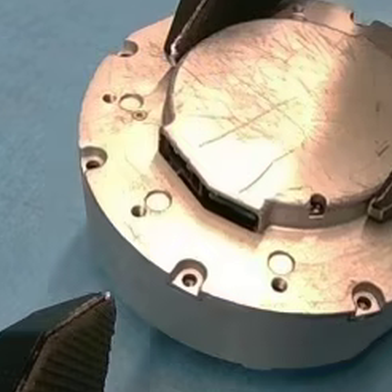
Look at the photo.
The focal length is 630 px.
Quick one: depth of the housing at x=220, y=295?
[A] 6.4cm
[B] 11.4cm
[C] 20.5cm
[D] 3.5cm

B

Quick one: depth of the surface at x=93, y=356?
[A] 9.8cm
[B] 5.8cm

A

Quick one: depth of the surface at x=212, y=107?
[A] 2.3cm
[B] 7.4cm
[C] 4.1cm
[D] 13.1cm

D

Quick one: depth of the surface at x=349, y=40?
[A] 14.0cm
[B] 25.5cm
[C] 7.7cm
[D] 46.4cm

A

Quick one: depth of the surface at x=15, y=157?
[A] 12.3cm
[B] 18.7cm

B

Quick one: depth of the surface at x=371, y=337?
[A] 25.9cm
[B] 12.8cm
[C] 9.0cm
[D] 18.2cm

B

